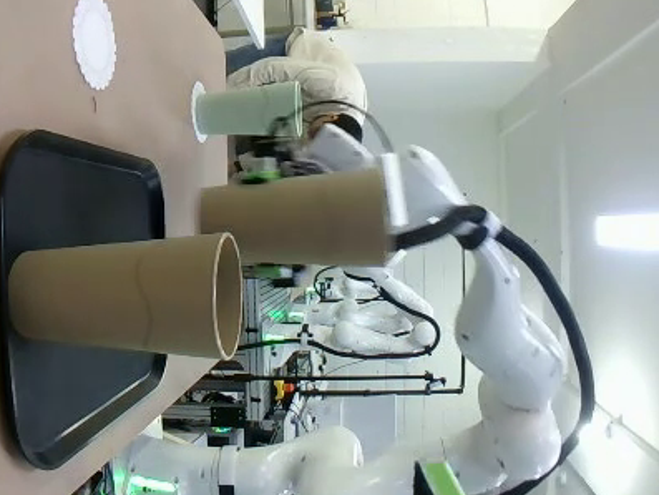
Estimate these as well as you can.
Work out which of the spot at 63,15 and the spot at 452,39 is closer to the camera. spot at 63,15
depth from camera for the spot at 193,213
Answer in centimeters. 90.3
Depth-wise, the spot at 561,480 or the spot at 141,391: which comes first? spot at 141,391
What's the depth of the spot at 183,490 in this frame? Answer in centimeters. 88.5
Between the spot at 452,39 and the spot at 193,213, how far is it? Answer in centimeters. 348.8
